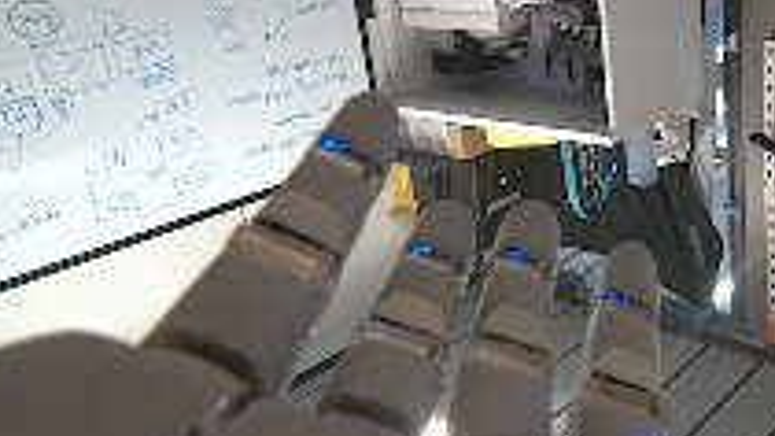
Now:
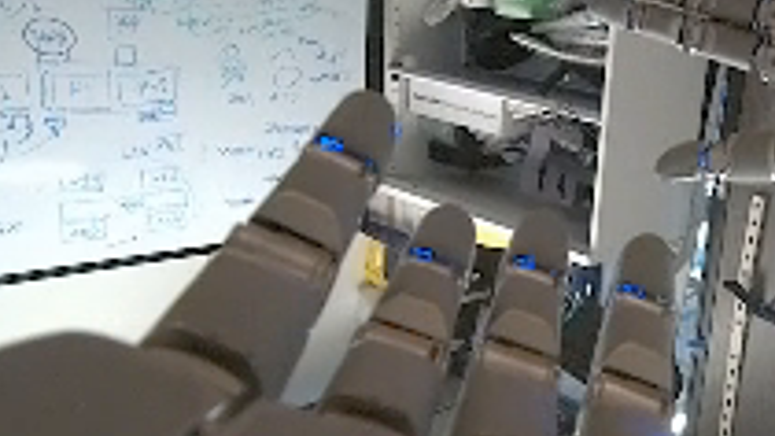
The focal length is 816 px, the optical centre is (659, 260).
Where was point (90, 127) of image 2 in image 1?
[97, 103]
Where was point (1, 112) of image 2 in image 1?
[8, 105]
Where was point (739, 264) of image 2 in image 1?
[762, 114]
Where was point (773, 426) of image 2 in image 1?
out of view
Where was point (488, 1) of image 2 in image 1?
out of view
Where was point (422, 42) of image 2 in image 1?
out of view
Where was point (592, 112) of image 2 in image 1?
out of view
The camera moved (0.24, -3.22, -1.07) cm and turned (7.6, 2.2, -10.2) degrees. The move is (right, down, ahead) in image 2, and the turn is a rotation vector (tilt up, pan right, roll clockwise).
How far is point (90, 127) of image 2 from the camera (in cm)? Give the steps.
Match in image 1: (97, 103)
Lens distortion: small, but non-square pixels can throw off triangulation
Depth by eye ≈ 171.4 cm
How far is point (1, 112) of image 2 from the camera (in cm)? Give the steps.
Match in image 1: (8, 105)
Lens distortion: small, but non-square pixels can throw off triangulation
Depth by eye ≈ 161.7 cm
